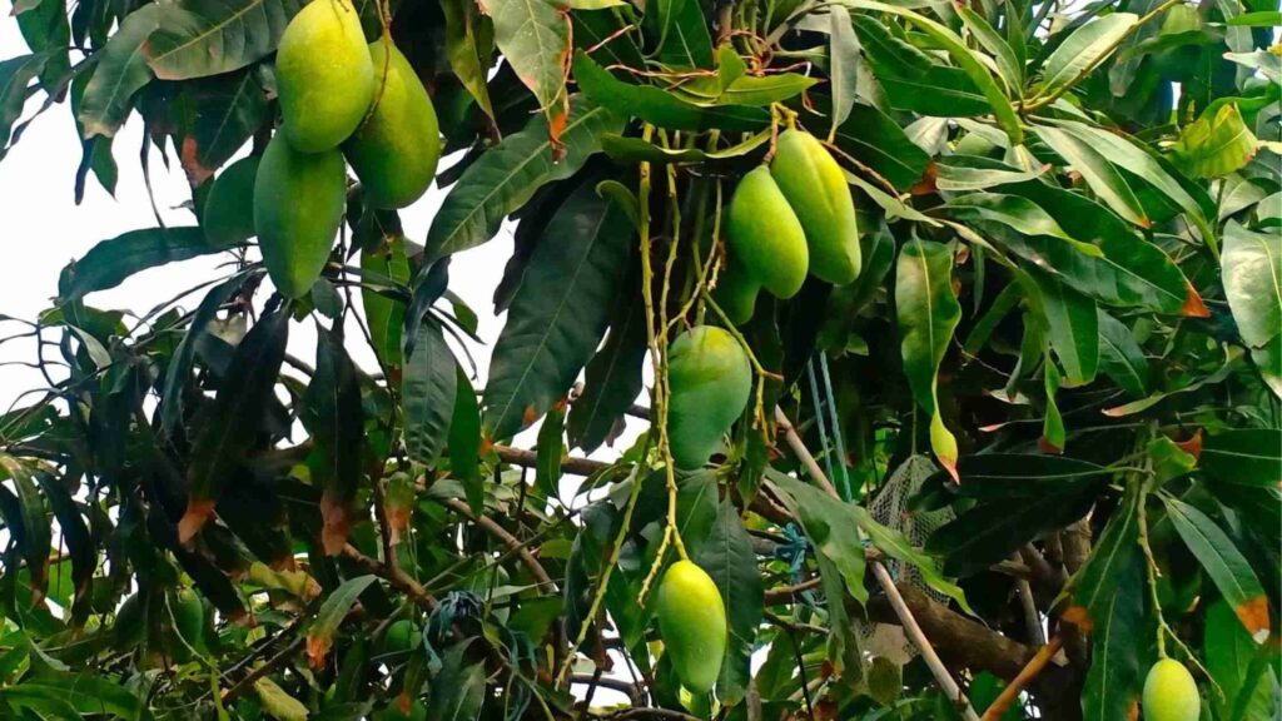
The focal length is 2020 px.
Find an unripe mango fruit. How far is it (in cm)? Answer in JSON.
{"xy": [394, 135], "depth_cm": 133.2}
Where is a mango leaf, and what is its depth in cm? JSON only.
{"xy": [557, 309], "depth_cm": 147.9}
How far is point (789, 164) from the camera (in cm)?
138.2
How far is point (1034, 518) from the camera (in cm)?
187.3
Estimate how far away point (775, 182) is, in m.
1.383
